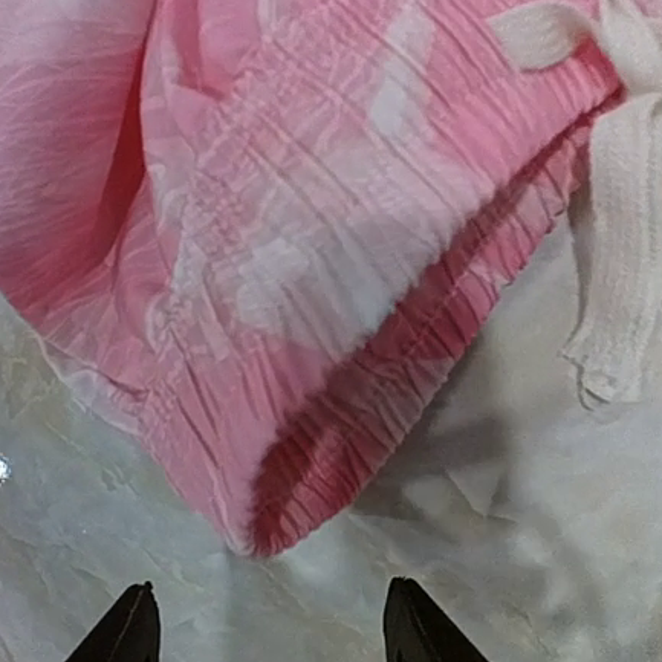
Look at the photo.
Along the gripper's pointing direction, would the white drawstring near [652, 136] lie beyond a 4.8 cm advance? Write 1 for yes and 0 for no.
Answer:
0
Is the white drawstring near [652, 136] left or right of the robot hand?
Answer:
right
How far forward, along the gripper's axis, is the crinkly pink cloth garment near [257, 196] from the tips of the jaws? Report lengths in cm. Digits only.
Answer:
1.1
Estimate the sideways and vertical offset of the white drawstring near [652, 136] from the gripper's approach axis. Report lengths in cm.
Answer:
right: 7.4, up: 9.1
